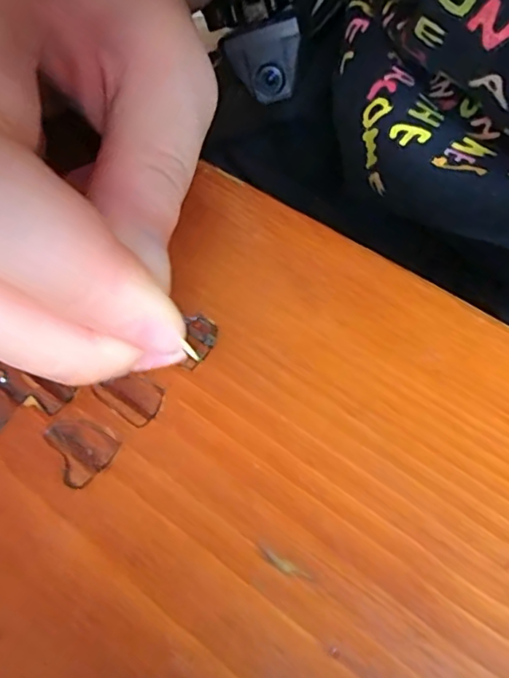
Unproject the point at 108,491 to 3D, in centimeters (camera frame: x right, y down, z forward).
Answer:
(-2.8, 2.9, 9.9)

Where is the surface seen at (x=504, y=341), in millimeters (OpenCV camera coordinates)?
(57, 1, 117)

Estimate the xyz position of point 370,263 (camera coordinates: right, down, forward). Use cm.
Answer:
(2.8, -1.9, 12.7)

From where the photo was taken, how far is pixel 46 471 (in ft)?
0.328

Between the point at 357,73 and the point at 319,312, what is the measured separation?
160 mm

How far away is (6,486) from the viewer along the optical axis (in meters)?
0.098

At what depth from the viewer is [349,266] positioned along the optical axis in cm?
12.6

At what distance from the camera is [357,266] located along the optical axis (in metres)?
0.126

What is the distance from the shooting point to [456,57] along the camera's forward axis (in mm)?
164

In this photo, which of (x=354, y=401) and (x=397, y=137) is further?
(x=397, y=137)

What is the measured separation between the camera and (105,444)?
0.104 m

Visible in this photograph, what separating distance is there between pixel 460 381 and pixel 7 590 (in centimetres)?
9.6

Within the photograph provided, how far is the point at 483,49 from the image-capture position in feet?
0.498

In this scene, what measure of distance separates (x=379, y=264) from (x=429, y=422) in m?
0.041

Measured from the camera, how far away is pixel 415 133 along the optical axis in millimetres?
188

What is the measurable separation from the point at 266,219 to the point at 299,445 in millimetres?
61

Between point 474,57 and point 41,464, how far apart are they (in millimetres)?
165

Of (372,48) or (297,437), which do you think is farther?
(372,48)

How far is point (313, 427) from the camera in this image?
0.349 ft

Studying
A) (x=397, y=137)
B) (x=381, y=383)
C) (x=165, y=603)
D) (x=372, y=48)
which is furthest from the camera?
(x=372, y=48)

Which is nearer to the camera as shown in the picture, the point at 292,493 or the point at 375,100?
the point at 292,493

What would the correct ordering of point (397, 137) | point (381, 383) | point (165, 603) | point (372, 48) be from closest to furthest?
point (165, 603) < point (381, 383) < point (397, 137) < point (372, 48)
